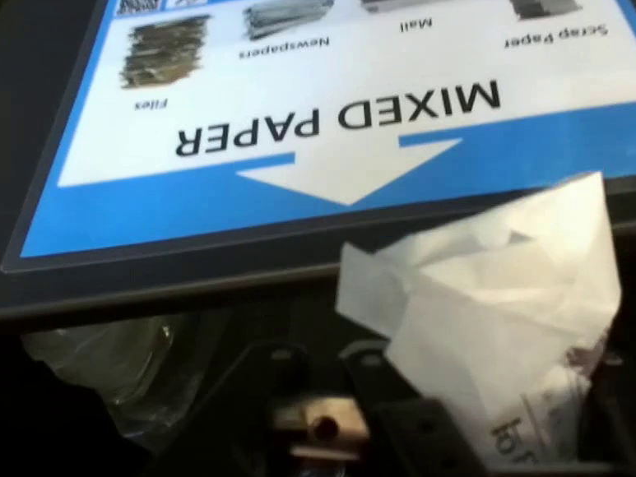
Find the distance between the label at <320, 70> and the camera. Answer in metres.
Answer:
0.294 metres.
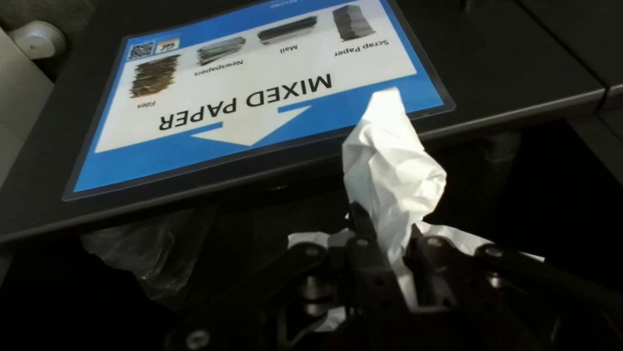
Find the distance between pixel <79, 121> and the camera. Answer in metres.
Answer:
0.324 metres.
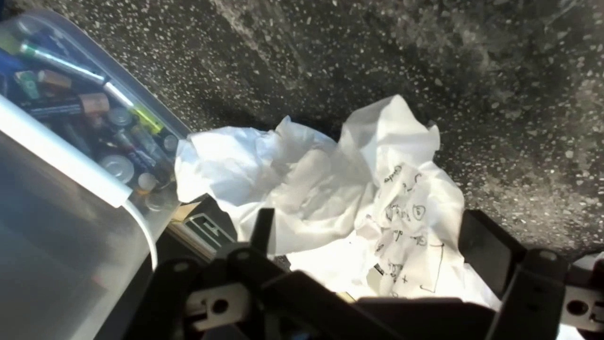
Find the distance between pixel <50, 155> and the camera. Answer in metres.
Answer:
0.177 metres.
